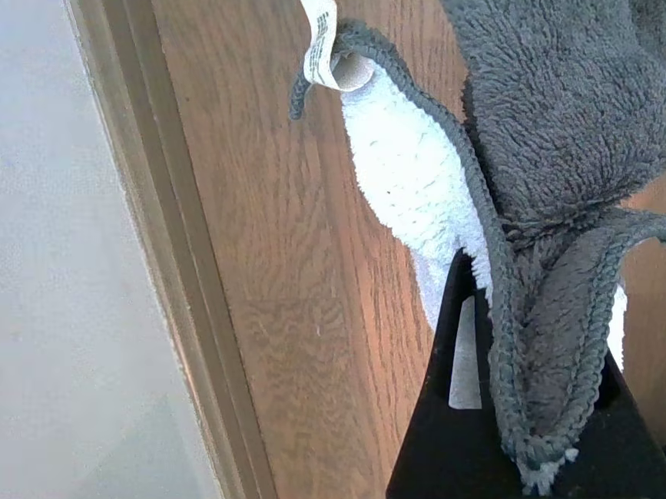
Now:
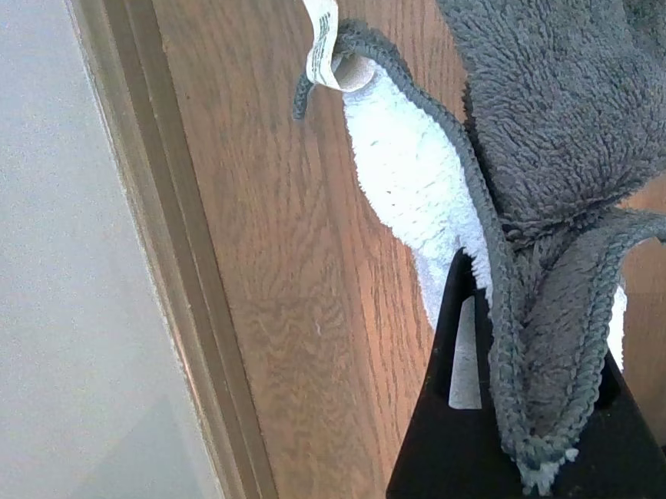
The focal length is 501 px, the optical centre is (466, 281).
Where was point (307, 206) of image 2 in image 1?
[306, 207]
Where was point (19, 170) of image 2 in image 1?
[18, 172]
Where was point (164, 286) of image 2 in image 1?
[163, 288]
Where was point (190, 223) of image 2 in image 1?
[189, 224]
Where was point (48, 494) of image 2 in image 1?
[47, 495]
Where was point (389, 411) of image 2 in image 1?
[389, 412]
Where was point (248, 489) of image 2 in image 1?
[248, 490]
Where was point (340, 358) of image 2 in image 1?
[340, 359]
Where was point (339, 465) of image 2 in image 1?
[338, 466]
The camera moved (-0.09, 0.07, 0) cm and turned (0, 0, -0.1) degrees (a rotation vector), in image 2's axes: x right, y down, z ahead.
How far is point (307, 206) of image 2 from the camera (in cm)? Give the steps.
In image 1: (306, 207)
Lens distortion: small
Corrected for the turn = (306, 207) rotated by (0, 0, 0.1) degrees = (306, 207)
Parallax in x = 306 - 307 = -1 px, too small to triangulate
Depth by eye ≈ 46.5 cm
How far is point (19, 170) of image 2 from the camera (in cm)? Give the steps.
In image 1: (18, 172)
Lens distortion: small
Corrected for the turn = (18, 172) rotated by (0, 0, 0.1) degrees = (18, 171)
Parallax in x = 18 - 19 = -1 px, too small to triangulate
Depth by eye ≈ 31.0 cm
